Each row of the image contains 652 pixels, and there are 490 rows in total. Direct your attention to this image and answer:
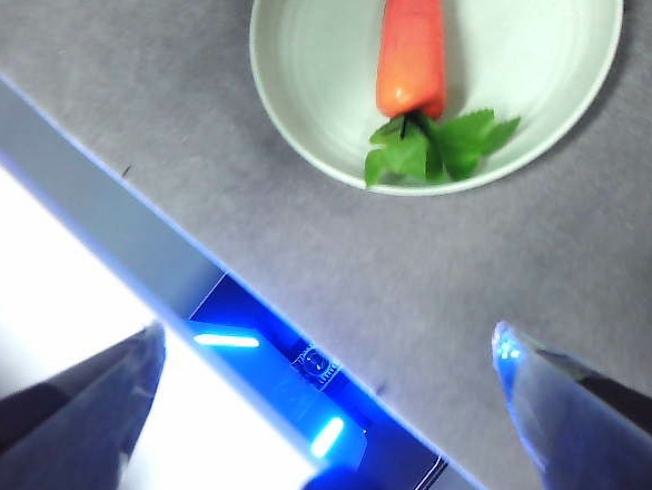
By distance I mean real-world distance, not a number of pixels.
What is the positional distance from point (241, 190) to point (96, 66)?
146 mm

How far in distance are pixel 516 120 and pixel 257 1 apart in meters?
0.175

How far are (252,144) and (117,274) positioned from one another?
0.415 ft

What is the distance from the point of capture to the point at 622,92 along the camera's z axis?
266mm

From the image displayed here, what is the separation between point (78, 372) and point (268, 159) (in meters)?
0.247

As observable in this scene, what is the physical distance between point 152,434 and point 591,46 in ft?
1.087

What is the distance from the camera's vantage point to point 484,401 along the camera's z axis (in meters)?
0.268

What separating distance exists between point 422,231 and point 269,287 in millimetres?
98

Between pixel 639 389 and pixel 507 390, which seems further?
pixel 639 389

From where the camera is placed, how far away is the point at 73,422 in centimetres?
7.1

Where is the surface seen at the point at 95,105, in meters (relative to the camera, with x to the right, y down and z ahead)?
(-0.160, -0.097, 0.351)

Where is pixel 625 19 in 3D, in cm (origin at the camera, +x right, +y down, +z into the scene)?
(16.3, -12.2, 26.9)

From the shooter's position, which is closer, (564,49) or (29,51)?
(564,49)

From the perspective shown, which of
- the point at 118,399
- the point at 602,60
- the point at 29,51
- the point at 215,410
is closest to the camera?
the point at 118,399

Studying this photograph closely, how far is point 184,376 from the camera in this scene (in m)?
0.317

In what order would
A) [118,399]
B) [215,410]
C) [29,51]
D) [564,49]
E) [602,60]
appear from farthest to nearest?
1. [29,51]
2. [215,410]
3. [564,49]
4. [602,60]
5. [118,399]

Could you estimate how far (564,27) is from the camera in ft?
0.886

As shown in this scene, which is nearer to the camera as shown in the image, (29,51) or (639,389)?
(639,389)

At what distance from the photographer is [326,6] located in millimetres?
313

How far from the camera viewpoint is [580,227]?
0.867ft

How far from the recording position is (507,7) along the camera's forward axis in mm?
282

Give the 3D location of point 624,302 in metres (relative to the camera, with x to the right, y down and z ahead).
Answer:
(0.152, 0.029, 0.255)

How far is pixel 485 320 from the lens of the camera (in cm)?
27.2
